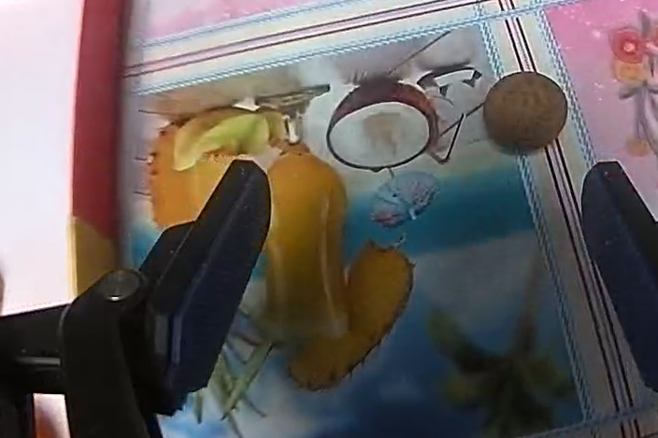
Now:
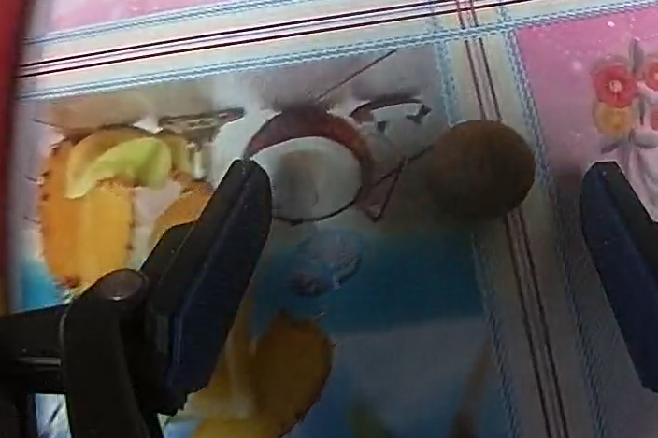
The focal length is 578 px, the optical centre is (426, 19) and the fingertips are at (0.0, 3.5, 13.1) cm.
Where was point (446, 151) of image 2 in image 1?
[497, 96]
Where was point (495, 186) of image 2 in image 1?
[537, 120]
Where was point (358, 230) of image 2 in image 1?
[429, 170]
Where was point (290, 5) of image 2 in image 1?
[359, 2]
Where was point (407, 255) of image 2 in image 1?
[470, 186]
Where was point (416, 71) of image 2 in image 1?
[467, 46]
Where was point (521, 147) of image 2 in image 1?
[554, 89]
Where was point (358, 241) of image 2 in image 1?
[430, 179]
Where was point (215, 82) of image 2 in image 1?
[302, 67]
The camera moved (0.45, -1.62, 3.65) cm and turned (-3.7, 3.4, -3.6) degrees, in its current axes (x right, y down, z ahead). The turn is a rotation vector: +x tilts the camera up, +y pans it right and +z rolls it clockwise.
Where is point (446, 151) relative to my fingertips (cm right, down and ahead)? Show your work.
In image 1: (497, 96)
Lens distortion: small
Without the rotation = (497, 96) rotated by (3.7, -3.4, 3.6) degrees = (458, 61)
Disparity in y = 61 - 151 = -90 px
Pixels from centre = 61 - 19 = 42 px
Depth = (focal length × move down - pixels from centre × move ahead) / disparity = (578 × (-1.62) - 42 × 3.65) / (-90) = (-936.36 - 153.3) / (-90) = -1089.66 / (-90) = 12.1 cm
Right of the camera = (x - centre x) × depth / focal length = (446 - 426) × 12.1 / 578 = 0.4 cm
Down from the camera = (y - centre y) × depth / focal length = (151 - 19) × 12.1 / 578 = 2.8 cm
From the fingertips = (right, down, depth) - fingertips = (0.4, 2.8, 12.1) - (0.0, 3.5, 13.1) = (0.4, -0.7, -1.0) cm
Would the fingertips close on that exact spot? yes
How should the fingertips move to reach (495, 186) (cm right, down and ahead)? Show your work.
In image 1: (537, 120)
Lens distortion: small
Without the rotation = (537, 120) rotated by (3.7, -3.4, 3.6) degrees = (496, 87)
Disparity in y = 87 - 186 = -99 px
Pixels from centre = 87 - 19 = 68 px
Depth = (focal length × move down - pixels from centre × move ahead) / disparity = (578 × (-1.62) - 68 × 3.65) / (-99) = (-936.36 - 248.2) / (-99) = -1184.56 / (-99) = 12.0 cm
Right of the camera ≈ 1.5 cm
Down from the camera ≈ 3.6 cm
From the fingertips = (right, down, depth) - fingertips = (1.5, 3.6, 12.0) - (0.0, 3.5, 13.1) = (1.5, 0.1, -1.1) cm
Would the fingertips close on that exact spot? yes
